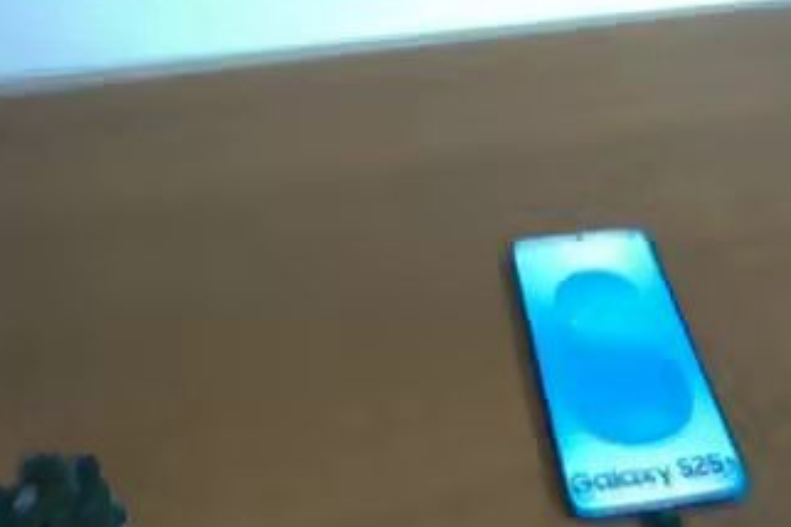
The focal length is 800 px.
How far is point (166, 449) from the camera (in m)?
0.34
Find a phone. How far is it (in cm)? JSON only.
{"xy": [649, 449], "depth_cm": 33.9}
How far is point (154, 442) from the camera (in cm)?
34.7
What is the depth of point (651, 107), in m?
0.55
